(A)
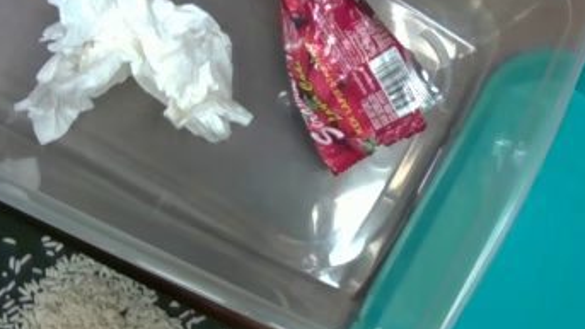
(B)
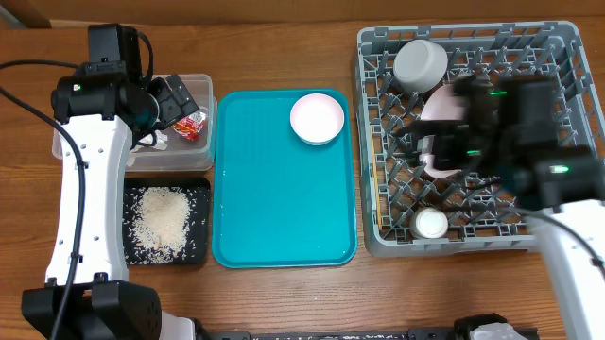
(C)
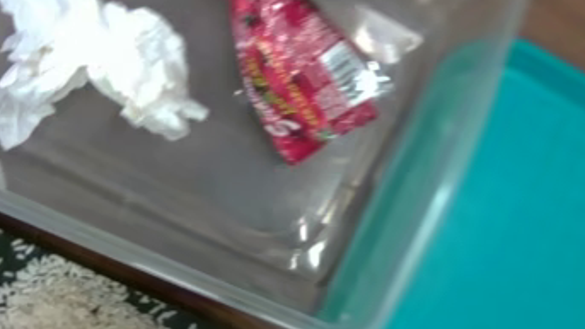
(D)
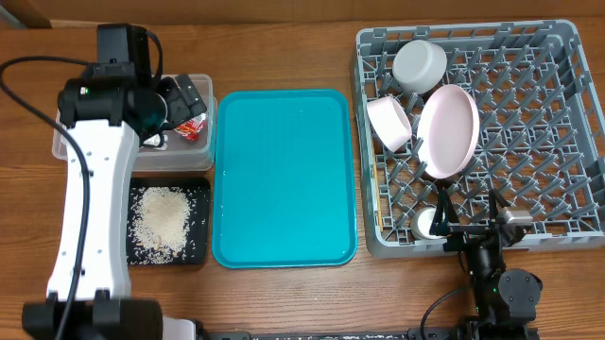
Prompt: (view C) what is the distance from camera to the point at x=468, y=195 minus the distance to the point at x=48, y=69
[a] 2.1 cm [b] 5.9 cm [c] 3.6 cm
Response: b

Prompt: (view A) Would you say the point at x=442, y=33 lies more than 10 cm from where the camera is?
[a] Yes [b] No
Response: a

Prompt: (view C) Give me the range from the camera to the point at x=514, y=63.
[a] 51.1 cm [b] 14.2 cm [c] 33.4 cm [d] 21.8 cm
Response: c

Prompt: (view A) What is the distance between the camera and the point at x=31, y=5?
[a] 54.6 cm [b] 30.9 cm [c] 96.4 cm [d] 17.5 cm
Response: b

